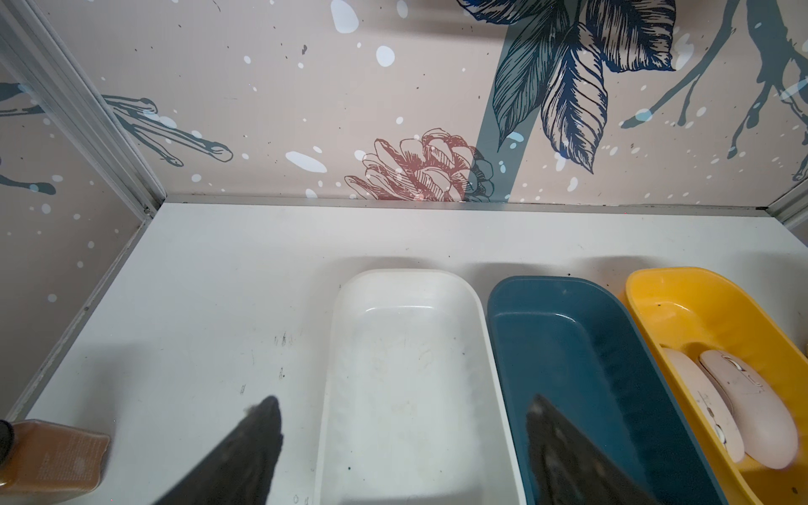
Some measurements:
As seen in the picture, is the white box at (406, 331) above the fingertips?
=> yes
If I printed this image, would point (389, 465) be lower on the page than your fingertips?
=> yes
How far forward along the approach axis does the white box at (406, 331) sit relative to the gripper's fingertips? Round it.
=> 21 cm
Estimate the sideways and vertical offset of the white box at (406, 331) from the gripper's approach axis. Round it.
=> right 1 cm, down 16 cm
